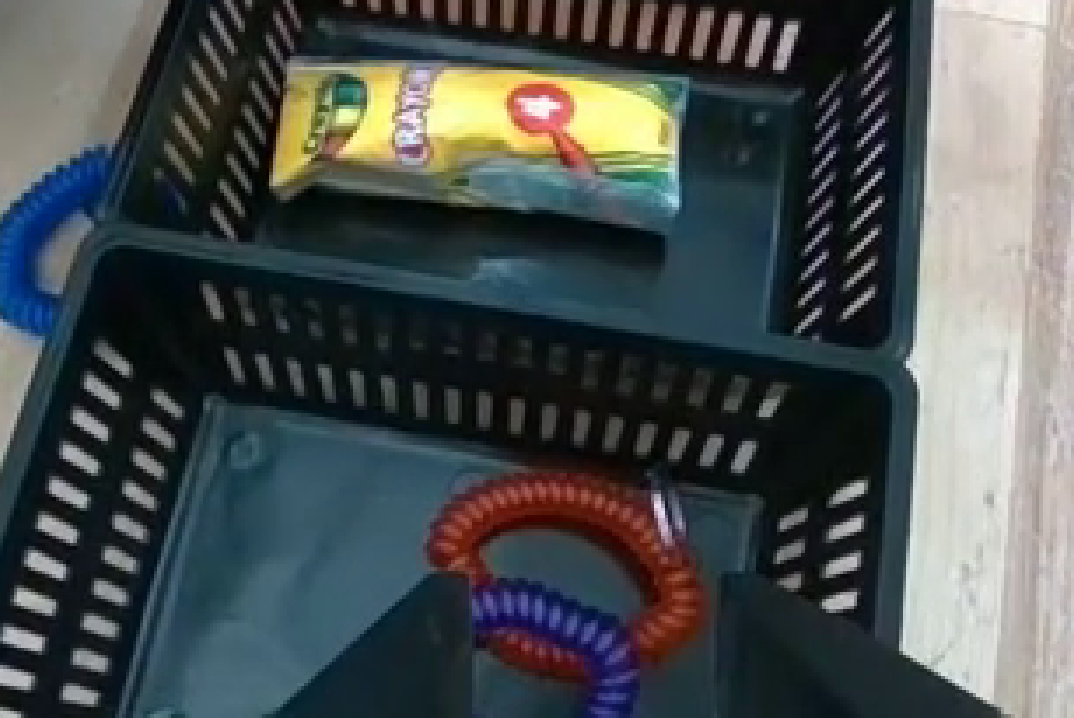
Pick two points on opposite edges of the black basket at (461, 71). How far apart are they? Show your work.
Physical span ≈ 15.3 cm
Opposite edges: (162, 31), (921, 134)
Span in the image = √((921 - 162)² + (134 - 31)²) = 766 px
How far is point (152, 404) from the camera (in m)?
0.234
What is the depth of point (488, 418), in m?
0.242
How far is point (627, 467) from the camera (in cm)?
24.7
